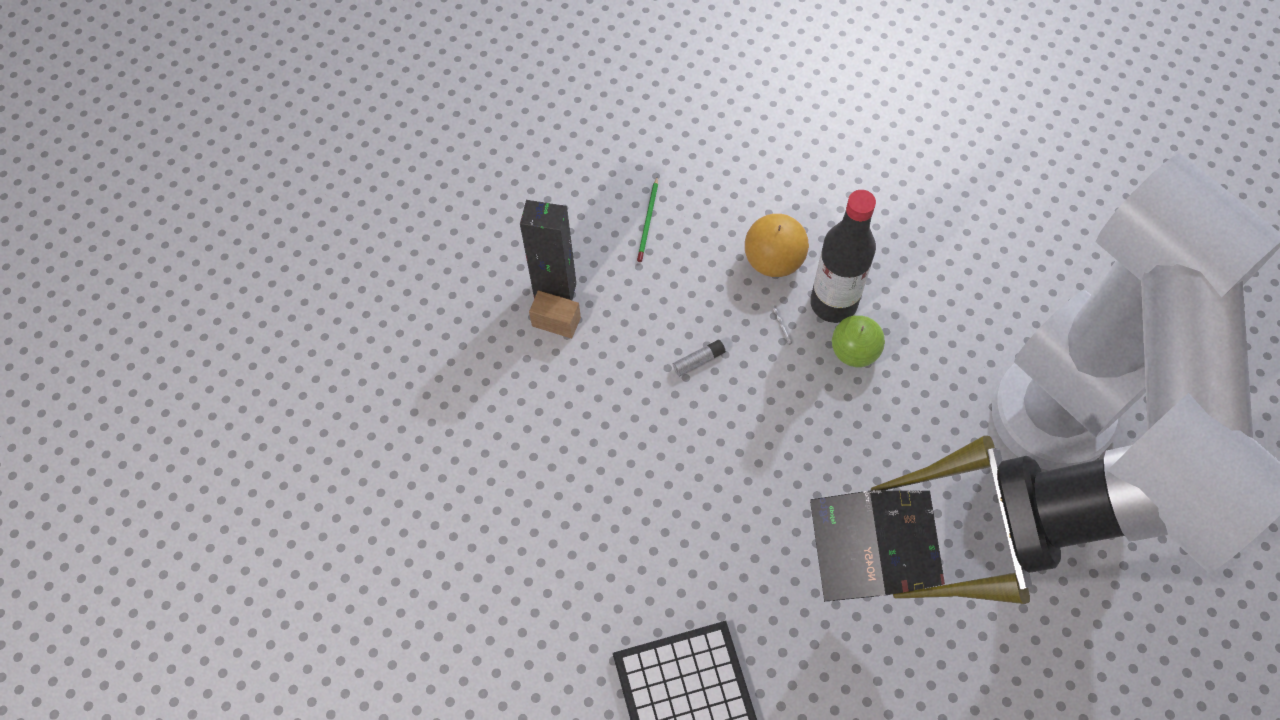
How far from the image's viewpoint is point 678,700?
1.31 meters

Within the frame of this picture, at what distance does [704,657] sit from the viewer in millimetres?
1334

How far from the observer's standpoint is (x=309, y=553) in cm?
140.7

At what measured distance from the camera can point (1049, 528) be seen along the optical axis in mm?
1103

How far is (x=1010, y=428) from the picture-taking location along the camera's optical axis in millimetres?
1424

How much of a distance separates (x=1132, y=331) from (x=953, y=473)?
0.23 meters

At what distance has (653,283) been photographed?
1.55 meters

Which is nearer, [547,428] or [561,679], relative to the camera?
[561,679]

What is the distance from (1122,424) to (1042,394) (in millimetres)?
155

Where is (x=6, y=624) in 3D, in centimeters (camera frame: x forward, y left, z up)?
(137.6, 70.9, -29.6)

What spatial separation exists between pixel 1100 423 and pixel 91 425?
45.59 inches

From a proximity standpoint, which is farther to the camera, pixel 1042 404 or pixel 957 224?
pixel 957 224

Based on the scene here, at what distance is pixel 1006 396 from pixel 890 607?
0.29m

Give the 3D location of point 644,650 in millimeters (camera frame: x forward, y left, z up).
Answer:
(1341, -5, -317)

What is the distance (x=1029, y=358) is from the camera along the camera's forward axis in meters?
1.32

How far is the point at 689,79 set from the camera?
1.69 metres
